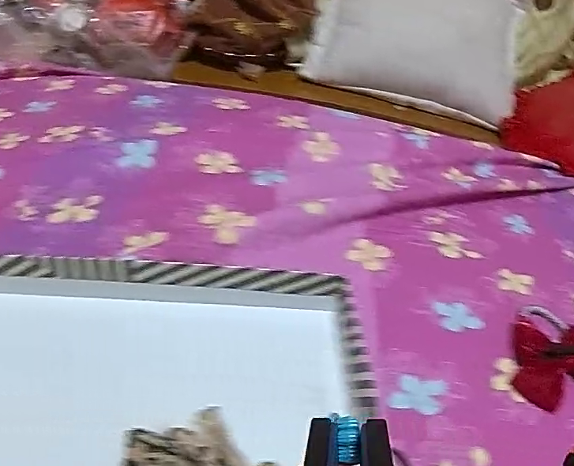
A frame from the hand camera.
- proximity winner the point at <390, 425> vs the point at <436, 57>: The point at <390, 425>
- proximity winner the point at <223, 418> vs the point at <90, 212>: The point at <223, 418>
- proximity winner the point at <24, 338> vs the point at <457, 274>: The point at <24, 338>
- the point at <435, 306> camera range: 0.379m
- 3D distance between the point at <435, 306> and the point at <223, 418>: 0.201m
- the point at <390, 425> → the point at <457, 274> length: 0.182m
